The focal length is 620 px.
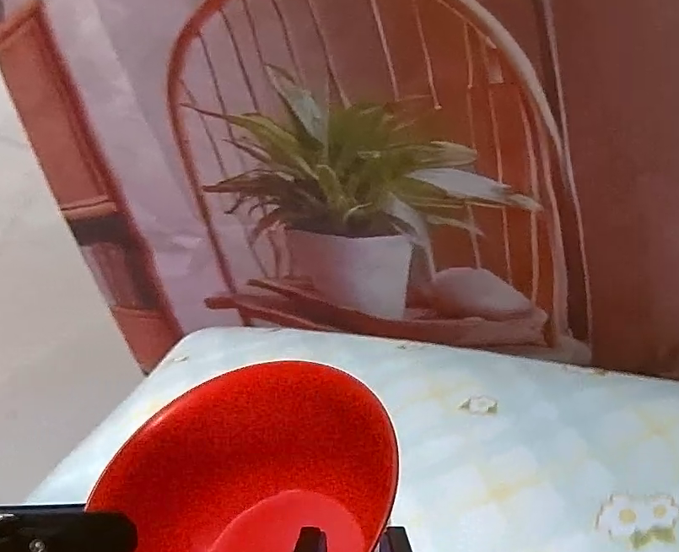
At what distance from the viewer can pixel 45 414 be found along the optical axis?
3.709 feet

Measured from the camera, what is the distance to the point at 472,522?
1.067ft

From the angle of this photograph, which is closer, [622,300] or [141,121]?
[622,300]

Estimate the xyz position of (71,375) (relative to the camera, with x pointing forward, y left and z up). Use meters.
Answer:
(1.142, 0.514, -0.173)

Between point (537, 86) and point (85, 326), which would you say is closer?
point (537, 86)

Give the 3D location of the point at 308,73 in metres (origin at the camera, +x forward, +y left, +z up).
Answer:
(0.527, 0.027, 0.173)

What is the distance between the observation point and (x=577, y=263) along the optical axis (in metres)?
0.472

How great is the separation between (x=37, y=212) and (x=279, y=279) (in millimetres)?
612

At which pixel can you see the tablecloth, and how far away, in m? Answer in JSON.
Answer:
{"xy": [677, 481], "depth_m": 0.305}

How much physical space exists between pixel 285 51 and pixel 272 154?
4.34 inches

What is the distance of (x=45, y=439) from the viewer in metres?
1.139

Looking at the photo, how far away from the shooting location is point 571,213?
0.452 m

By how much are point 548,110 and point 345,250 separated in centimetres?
24.8

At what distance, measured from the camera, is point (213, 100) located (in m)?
0.608

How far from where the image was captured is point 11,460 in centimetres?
110.9

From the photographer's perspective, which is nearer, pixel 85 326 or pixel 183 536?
pixel 183 536

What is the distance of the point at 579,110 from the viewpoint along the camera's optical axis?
406 mm

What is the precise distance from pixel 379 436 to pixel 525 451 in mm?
220
